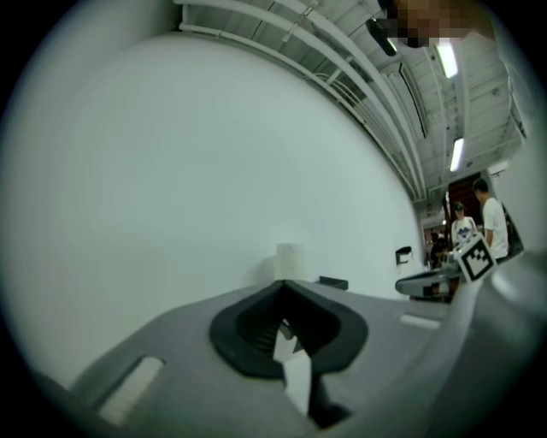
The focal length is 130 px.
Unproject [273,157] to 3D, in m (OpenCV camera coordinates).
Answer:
(-0.015, -0.187, 0.380)

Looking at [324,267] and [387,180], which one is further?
[387,180]

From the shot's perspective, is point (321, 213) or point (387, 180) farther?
point (387, 180)

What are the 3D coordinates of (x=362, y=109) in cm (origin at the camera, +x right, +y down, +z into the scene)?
(90.6, -116.4, 99.2)

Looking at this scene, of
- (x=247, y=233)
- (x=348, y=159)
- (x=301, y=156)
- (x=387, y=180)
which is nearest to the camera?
(x=247, y=233)

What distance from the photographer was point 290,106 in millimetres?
523

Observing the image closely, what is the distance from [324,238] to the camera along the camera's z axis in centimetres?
43.3

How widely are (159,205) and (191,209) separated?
62 millimetres

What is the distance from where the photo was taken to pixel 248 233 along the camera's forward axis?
29.0cm

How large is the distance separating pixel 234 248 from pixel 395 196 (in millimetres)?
1794

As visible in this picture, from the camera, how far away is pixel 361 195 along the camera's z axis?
0.68 meters

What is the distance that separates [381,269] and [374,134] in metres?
1.56

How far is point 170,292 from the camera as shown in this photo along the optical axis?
17.5cm

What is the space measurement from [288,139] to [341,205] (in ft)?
1.17

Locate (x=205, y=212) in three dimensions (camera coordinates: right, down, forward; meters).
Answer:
(-0.150, -0.011, 0.243)

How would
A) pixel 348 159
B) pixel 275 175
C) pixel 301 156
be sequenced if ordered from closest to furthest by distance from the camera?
pixel 275 175 < pixel 301 156 < pixel 348 159

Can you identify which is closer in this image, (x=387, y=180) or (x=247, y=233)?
(x=247, y=233)

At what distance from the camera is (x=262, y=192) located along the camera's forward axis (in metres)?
0.33

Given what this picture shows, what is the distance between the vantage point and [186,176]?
0.23 meters

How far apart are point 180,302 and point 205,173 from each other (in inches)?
10.59

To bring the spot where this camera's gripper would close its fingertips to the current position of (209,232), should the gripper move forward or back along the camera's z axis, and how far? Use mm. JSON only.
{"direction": "forward", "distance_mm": 132}

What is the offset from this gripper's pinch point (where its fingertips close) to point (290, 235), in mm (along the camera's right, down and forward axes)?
(25, -2, 250)

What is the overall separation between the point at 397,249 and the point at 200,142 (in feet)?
4.91

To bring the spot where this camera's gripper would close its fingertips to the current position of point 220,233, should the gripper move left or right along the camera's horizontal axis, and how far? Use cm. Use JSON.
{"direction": "left", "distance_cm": 13.0}

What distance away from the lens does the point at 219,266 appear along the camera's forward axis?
23.9 centimetres

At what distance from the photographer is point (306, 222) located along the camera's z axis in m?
0.41

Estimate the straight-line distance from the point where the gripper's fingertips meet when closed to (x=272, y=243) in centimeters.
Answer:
21.2
